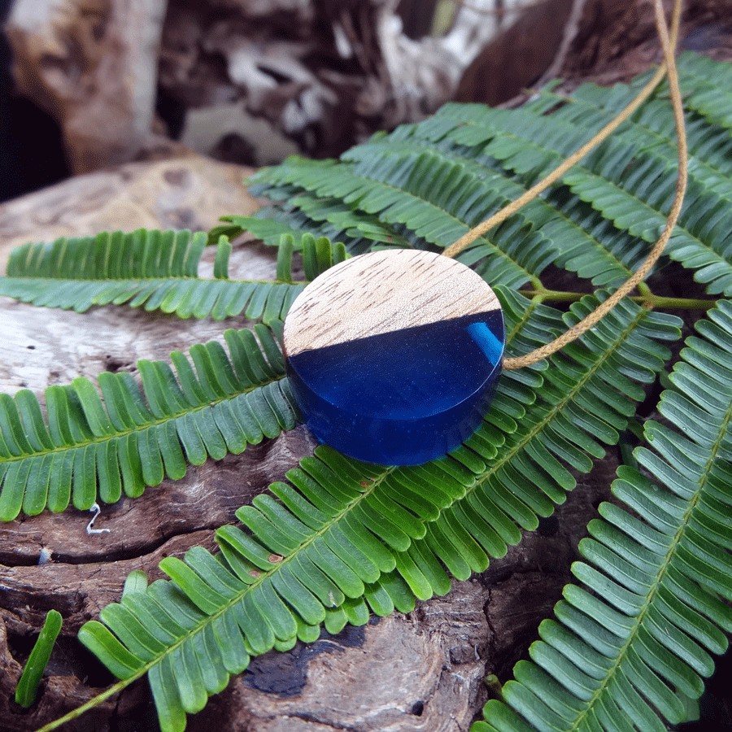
1. Let's figure out how wide the round pendant at (395, 355) is. In cm, please. Digits only.
3.0
2. Give the depth of the round pendant at (395, 355) relative to the camera. In cm, please. Digits only.
11.7
